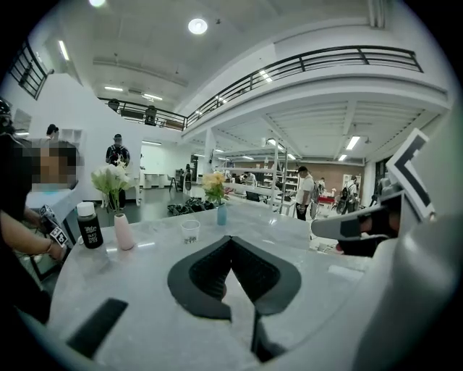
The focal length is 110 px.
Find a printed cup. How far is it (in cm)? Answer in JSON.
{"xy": [191, 230], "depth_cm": 35.8}
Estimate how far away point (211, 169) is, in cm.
323.4
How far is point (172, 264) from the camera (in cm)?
27.2
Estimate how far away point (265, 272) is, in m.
0.061
